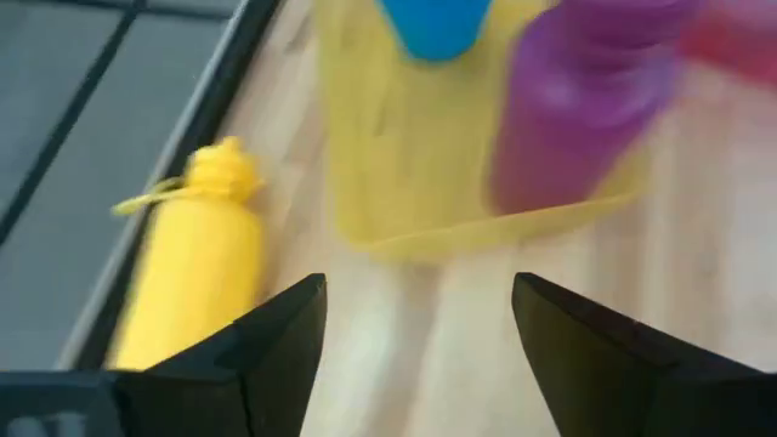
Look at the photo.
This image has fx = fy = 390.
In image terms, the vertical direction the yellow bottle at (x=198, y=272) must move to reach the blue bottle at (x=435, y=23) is up.
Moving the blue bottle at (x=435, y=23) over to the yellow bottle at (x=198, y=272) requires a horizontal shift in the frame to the left.
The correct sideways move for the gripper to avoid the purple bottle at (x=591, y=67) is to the left.
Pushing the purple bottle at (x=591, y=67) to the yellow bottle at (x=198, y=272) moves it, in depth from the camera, farther
